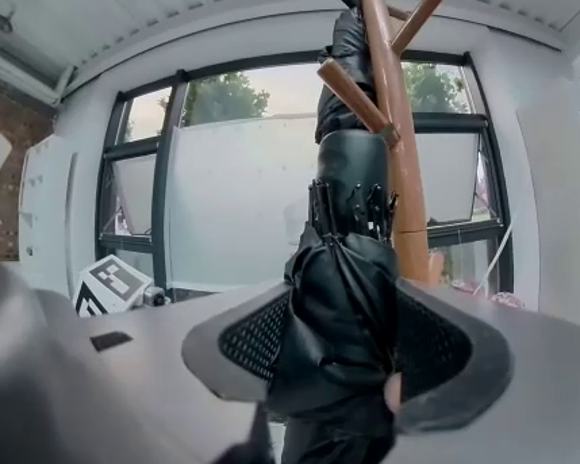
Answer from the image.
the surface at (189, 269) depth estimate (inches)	64
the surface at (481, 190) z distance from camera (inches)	43
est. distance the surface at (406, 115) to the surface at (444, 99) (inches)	67
